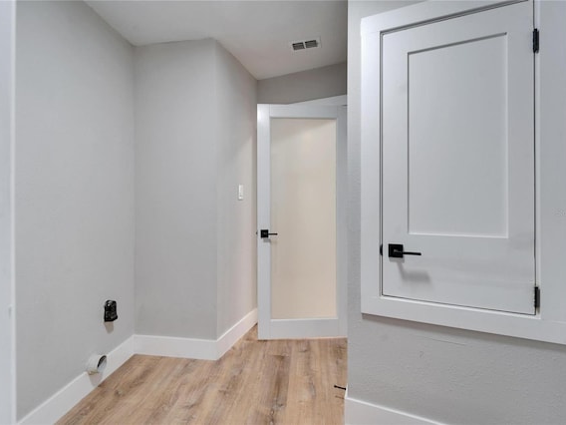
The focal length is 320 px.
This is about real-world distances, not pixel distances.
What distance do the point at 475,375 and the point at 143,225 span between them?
7.38ft

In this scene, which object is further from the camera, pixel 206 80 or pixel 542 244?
pixel 206 80

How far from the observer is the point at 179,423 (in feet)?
5.45

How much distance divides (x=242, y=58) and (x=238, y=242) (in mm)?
1583

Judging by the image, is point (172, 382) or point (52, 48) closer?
point (52, 48)

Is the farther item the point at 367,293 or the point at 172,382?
the point at 172,382

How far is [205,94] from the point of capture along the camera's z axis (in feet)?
7.78

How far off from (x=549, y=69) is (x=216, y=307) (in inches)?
89.6

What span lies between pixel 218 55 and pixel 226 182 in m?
0.96

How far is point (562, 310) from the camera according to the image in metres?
1.30

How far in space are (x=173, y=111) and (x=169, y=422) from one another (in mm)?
2016

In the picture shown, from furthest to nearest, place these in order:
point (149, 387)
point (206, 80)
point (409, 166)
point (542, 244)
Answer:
point (206, 80)
point (149, 387)
point (409, 166)
point (542, 244)

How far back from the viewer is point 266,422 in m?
1.69

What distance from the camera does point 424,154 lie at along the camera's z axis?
60.7 inches

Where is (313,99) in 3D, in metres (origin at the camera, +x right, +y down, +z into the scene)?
(0.28, -1.07, 3.04)

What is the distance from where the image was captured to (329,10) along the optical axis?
2.10 metres

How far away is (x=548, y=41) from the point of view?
130 cm

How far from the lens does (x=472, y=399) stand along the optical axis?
1.46 metres

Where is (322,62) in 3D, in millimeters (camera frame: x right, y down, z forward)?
(350, -1346, 2900)

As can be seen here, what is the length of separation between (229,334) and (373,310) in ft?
4.53

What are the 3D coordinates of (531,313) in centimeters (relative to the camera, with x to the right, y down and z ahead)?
(101, 41, 135)

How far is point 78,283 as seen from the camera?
6.17ft

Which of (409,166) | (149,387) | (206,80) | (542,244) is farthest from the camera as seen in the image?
(206,80)
